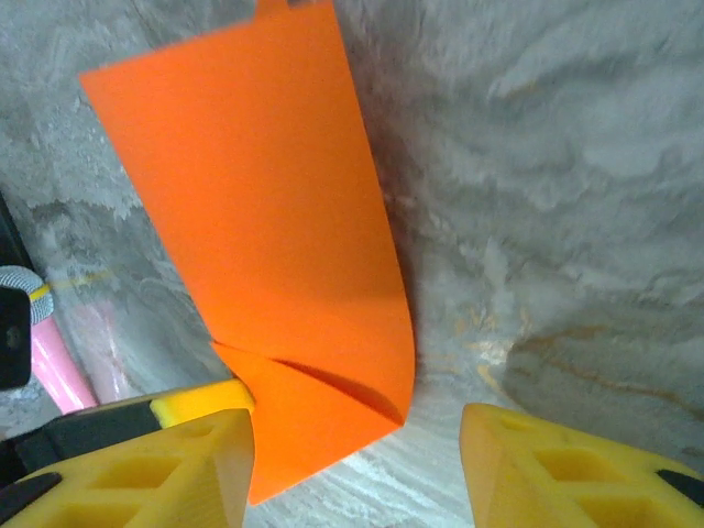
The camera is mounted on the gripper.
From the viewpoint of this photo, the surface at 585,344 is 8.2 centimetres away.
Measured from the camera, the surface at 638,385 is 7.8 centimetres away.
The surface at 360,206 lies at roughly 10.1 centimetres from the camera.
From the viewpoint of this photo, the surface at 1,380 is 16.9 centimetres away.
The z-distance from the camera to the surface at 234,370 is 16.4 centimetres.
The surface at 394,221 sits 10.2 centimetres from the camera.
In this image, the depth of the surface at 81,253 is roughly 27.1 centimetres.
